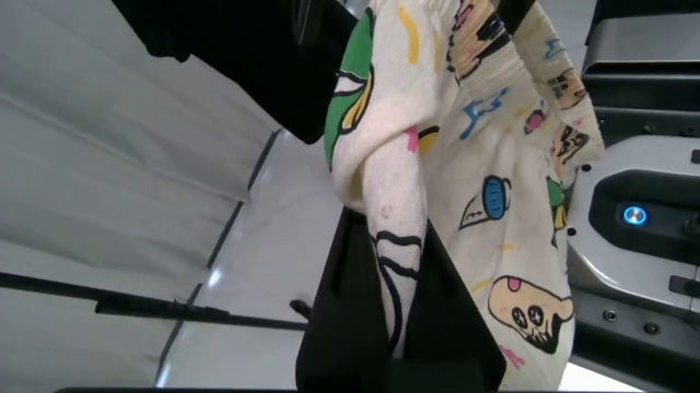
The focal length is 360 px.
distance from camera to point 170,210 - 58 in
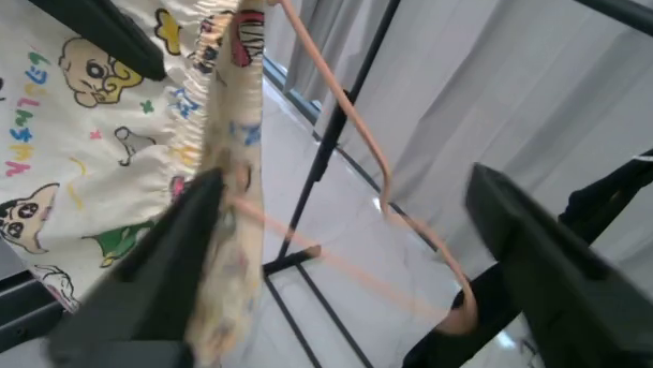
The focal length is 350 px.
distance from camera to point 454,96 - 58 in
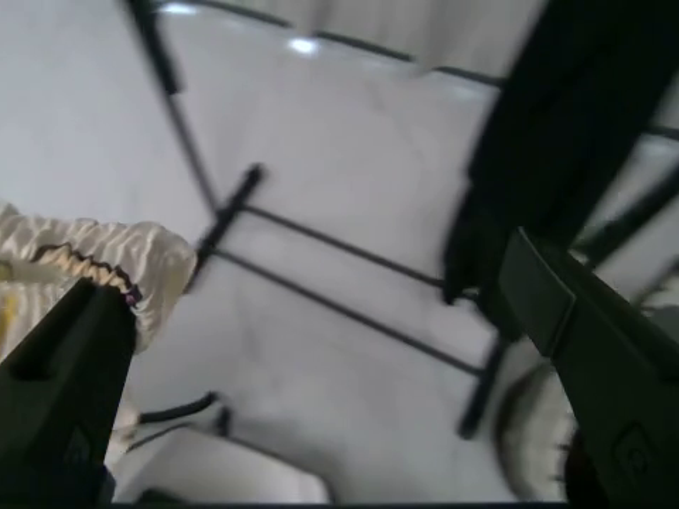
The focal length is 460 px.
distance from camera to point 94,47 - 56 in
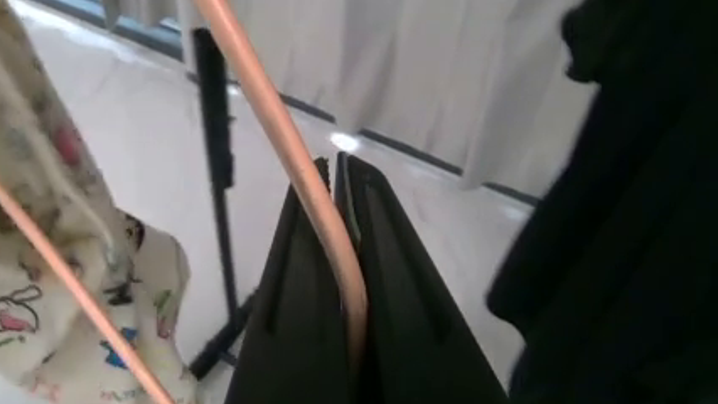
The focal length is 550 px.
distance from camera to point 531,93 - 55 in
